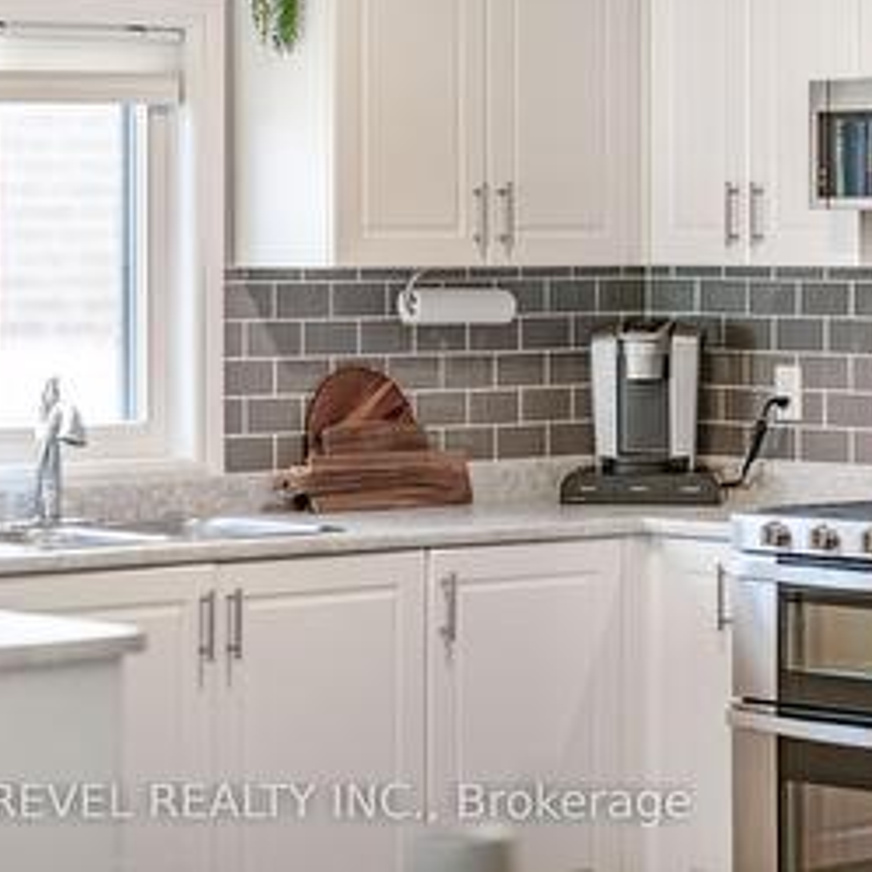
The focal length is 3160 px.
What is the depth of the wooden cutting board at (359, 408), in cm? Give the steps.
Opposite edges: (302, 439), (413, 407)
True size ~ 26.3 cm
Size in pixels = sqrt((413 - 302)**2 + (439 - 407)**2) = 116 px
Distance = focal length * true size / size in pixels = 3160 * 26.3 / 116 = 716.4 cm
